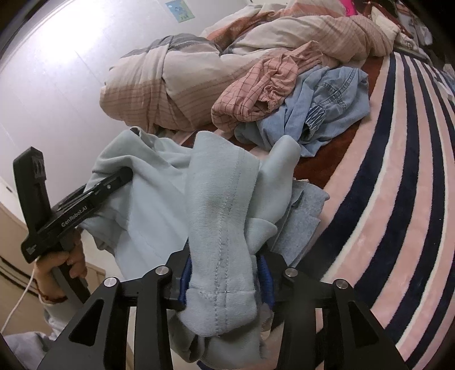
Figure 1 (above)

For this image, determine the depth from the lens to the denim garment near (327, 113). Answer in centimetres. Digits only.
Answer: 23.7
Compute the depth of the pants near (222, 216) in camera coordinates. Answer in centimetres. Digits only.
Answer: 8.4
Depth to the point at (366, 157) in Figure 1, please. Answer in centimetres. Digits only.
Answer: 20.2
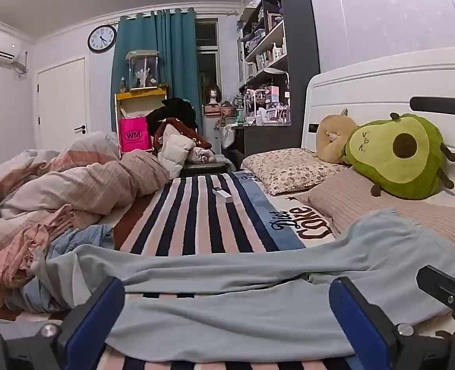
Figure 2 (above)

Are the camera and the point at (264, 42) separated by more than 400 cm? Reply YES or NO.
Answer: NO
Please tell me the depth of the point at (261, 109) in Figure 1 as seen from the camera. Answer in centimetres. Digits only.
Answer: 26.0
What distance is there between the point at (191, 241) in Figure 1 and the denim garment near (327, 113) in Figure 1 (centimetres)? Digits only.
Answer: 29.3
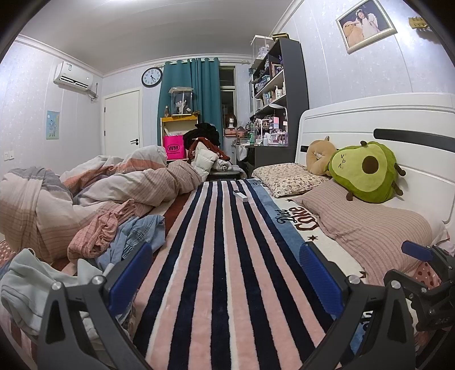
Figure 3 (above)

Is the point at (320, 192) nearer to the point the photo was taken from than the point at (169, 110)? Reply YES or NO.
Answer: YES
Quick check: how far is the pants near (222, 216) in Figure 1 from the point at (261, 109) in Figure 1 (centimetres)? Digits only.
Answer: 23.9
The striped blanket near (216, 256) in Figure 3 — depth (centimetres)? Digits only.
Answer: 48.3
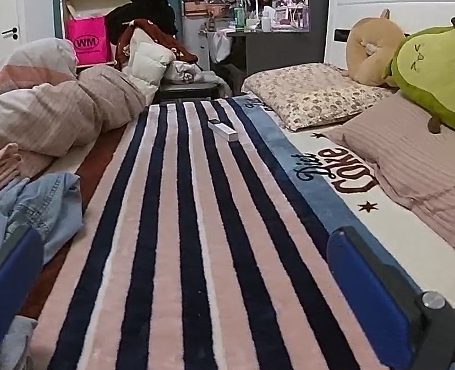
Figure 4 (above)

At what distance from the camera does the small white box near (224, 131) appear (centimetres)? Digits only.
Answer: 96.8
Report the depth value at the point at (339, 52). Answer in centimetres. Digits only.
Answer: 141.1
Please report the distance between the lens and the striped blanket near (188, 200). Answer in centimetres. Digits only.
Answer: 64.5
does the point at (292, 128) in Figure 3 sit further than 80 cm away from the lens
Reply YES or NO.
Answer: YES
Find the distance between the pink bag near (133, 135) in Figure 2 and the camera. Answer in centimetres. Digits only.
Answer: 266.1
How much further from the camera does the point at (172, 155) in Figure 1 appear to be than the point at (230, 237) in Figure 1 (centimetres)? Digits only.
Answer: 15.0
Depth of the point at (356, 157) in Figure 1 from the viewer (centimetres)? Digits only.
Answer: 20.9
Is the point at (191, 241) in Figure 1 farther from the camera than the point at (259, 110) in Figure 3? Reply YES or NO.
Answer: NO
